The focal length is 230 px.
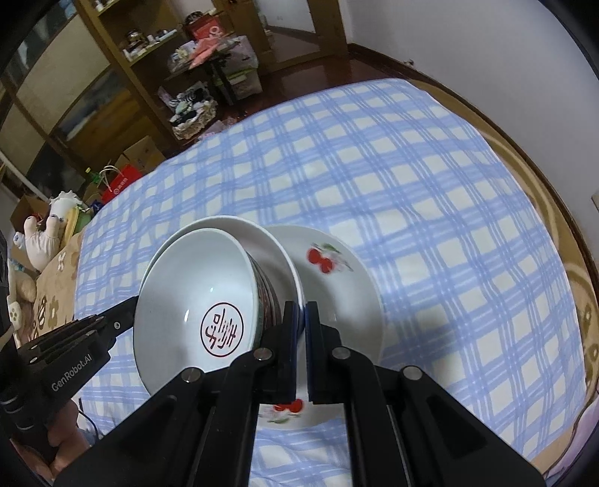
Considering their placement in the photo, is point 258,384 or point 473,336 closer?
point 258,384

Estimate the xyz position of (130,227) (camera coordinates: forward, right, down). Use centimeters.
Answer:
(37.0, -33.6, -4.2)

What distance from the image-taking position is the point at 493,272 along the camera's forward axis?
0.18 m

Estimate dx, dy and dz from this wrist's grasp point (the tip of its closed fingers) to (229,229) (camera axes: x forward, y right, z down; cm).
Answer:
(2.2, -4.8, -4.9)

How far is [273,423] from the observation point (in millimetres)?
158

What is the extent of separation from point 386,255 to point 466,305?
0.10m

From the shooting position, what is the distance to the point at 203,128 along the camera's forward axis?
107.1 cm

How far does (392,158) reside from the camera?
0.872 ft

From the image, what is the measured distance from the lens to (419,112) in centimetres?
29.9

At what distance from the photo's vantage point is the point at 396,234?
22.4 centimetres

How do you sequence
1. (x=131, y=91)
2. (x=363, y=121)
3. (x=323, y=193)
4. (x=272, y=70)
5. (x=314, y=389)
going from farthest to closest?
(x=272, y=70)
(x=131, y=91)
(x=363, y=121)
(x=323, y=193)
(x=314, y=389)

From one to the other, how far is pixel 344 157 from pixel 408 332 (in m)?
0.23

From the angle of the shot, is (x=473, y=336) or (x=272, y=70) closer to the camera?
(x=473, y=336)

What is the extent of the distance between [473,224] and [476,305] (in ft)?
0.30

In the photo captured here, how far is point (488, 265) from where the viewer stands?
0.18m

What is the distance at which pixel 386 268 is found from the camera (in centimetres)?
21.2

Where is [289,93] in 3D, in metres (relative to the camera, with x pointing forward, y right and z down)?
(1.261, -0.063, -1.006)

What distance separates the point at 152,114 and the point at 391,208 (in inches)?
54.55

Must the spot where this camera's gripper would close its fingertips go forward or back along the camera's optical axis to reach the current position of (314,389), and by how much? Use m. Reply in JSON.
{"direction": "back", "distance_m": 0.064}

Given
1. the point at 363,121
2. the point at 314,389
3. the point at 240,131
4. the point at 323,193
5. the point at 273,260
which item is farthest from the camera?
the point at 240,131

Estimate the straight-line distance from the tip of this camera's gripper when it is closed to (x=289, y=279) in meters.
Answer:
0.02

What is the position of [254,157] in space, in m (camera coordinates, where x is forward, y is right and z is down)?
(0.338, -0.070, -0.142)

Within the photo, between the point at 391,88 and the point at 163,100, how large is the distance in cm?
133.4

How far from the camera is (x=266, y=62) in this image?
139.8 cm

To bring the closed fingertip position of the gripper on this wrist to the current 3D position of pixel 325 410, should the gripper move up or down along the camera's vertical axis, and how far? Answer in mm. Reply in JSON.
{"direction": "down", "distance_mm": 97}

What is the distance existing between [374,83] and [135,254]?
21.73 inches

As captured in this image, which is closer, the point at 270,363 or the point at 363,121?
the point at 270,363
